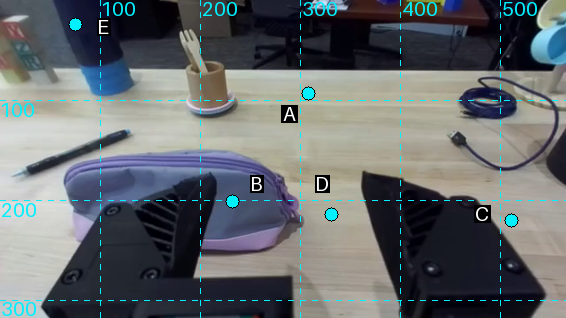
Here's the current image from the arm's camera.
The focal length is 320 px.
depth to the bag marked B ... 29.2cm
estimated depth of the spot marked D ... 36.2cm
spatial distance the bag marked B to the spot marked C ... 30.0cm
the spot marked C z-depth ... 35.0cm
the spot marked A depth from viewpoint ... 57.0cm
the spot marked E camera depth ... 50.3cm
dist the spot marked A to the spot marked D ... 27.2cm
